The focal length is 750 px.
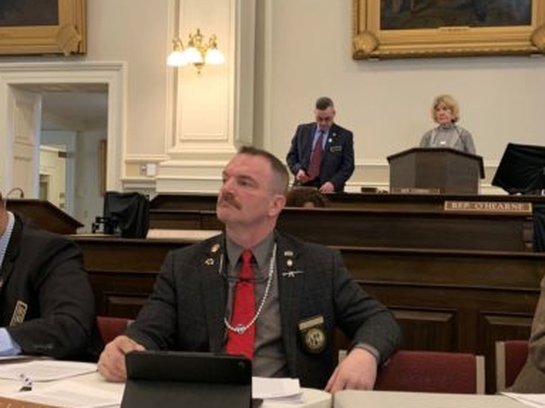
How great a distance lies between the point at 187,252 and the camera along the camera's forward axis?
7.81 feet

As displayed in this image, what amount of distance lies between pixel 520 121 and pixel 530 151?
2050mm

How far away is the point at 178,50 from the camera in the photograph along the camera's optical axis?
8137mm

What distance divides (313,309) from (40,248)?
3.04ft

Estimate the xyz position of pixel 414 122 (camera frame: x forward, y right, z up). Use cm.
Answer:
(839, 160, 91)

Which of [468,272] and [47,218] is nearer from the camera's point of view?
[468,272]

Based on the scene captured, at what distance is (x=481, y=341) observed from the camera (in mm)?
3148

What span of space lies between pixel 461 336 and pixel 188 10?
5.96 meters

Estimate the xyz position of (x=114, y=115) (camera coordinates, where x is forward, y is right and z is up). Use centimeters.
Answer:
(880, -182, 102)

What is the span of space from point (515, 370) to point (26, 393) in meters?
1.39

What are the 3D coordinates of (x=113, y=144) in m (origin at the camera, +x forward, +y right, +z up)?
(8.79, -1.83, 0.69)

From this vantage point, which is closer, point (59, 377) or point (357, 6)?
point (59, 377)

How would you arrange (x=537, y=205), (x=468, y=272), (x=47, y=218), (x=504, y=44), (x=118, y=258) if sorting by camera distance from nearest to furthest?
1. (x=468, y=272)
2. (x=118, y=258)
3. (x=537, y=205)
4. (x=47, y=218)
5. (x=504, y=44)

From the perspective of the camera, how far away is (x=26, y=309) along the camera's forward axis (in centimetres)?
242

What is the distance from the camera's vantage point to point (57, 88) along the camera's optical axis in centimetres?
935

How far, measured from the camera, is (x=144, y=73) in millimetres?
8723

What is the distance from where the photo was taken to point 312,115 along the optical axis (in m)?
8.65

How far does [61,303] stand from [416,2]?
22.4ft

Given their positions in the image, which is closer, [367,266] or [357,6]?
[367,266]

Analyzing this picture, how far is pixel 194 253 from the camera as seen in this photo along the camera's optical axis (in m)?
2.37

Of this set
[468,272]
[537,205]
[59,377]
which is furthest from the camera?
[537,205]

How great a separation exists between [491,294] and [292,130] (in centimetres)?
574

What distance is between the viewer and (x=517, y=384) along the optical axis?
2092mm
